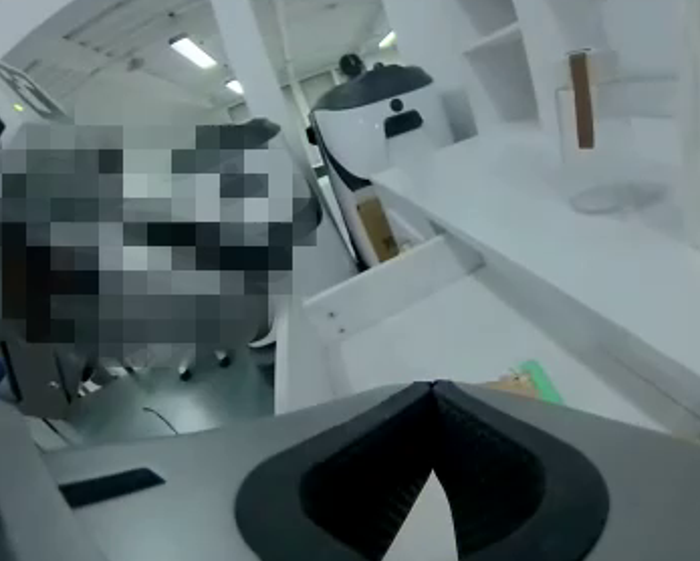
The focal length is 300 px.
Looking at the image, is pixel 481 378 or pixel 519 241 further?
pixel 481 378

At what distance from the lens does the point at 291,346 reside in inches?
13.43

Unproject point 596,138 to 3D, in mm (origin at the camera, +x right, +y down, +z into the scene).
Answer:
(200, -116, 179)

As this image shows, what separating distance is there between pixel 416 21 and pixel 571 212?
1508 mm

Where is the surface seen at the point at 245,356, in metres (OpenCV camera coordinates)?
(-0.599, 0.429, 1.788)

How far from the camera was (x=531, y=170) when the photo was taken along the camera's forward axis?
389mm

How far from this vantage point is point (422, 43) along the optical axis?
3.995ft

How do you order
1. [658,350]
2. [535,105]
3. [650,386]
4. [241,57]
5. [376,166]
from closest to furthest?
1. [658,350]
2. [650,386]
3. [535,105]
4. [376,166]
5. [241,57]

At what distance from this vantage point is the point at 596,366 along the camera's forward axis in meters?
0.24

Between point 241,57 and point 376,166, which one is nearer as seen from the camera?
point 376,166

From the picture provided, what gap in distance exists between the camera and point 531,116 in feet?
2.42

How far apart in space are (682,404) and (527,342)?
0.577 feet

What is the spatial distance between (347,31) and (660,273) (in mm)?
4393

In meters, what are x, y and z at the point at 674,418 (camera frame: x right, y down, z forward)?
(0.255, 0.134, 0.156)

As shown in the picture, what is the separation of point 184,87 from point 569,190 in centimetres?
475.0

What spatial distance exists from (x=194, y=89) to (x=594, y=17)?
456.9cm

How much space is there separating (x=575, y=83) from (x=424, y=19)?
4.590 feet

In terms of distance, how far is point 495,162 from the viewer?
19.26 inches

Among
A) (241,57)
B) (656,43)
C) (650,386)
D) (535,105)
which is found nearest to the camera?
(650,386)

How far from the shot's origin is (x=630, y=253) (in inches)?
6.78

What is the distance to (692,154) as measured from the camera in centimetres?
10.5

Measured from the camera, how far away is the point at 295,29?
10.172ft

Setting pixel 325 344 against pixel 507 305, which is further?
pixel 325 344
